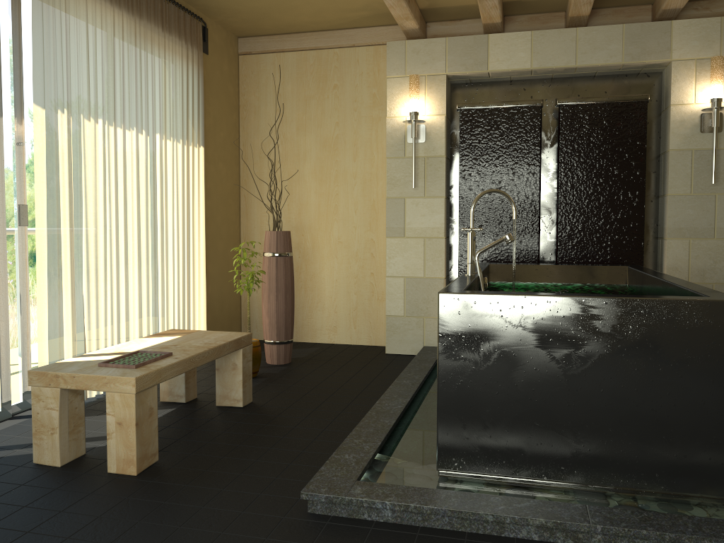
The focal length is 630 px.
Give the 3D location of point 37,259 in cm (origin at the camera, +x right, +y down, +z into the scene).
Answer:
(-166, -1, 321)

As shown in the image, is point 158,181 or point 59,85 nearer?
point 59,85

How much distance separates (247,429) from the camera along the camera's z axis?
3107 mm

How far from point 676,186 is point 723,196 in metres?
0.30

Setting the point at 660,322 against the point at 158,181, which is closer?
the point at 660,322

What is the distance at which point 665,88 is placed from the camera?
178 inches

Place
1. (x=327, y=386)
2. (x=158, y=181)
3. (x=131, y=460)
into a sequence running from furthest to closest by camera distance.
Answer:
(x=158, y=181) → (x=327, y=386) → (x=131, y=460)

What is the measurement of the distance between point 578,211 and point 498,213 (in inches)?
22.4

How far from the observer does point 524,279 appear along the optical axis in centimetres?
420

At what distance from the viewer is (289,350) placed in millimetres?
4608

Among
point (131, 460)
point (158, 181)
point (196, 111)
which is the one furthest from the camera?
point (196, 111)

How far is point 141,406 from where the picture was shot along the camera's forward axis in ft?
8.37

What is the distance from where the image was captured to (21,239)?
134 inches

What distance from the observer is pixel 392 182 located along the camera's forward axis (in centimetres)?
487

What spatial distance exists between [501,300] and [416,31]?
313 centimetres

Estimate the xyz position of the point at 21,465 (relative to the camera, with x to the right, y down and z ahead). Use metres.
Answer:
(-1.43, 0.86, 2.63)

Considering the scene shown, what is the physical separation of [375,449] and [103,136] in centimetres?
245

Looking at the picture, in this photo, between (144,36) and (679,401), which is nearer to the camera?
(679,401)

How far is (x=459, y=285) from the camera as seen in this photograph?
2.72m

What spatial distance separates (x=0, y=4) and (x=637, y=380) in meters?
3.50

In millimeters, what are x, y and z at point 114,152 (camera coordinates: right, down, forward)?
(-1504, -665, 3805)

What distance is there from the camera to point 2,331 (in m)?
3.24

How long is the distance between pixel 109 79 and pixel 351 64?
7.04 feet
